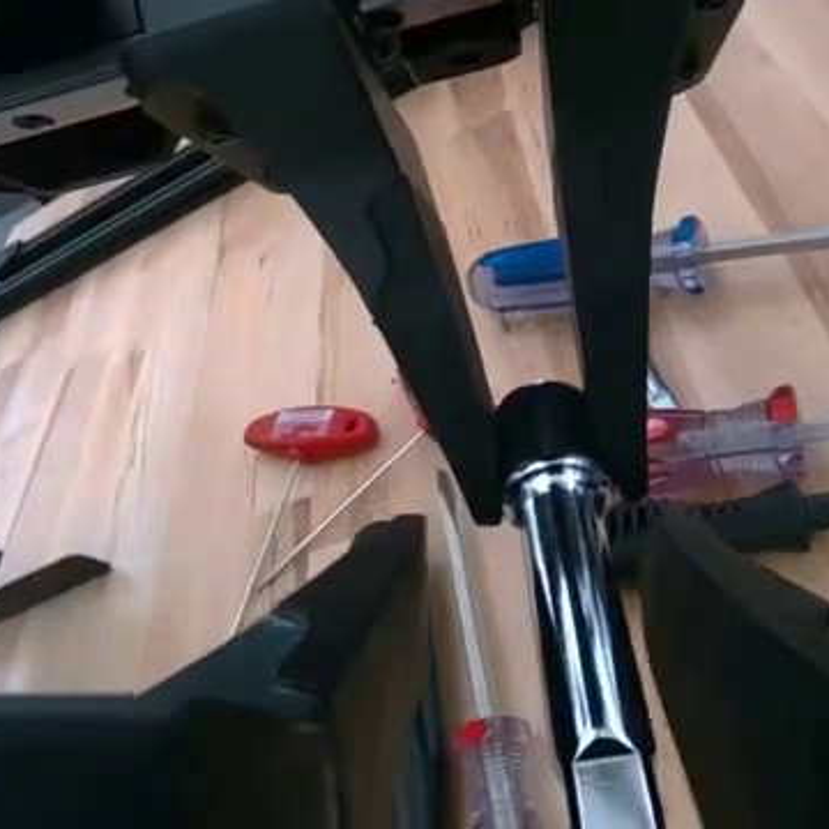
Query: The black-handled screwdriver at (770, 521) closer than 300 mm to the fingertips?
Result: Yes
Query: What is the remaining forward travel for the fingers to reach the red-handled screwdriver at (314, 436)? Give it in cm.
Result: 21.9 cm
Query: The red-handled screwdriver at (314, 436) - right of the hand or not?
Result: No
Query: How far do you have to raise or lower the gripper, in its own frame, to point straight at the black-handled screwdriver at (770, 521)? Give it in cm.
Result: Down: 4.6 cm
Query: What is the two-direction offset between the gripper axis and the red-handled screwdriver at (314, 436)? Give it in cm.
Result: Left: 8.2 cm, down: 6.6 cm
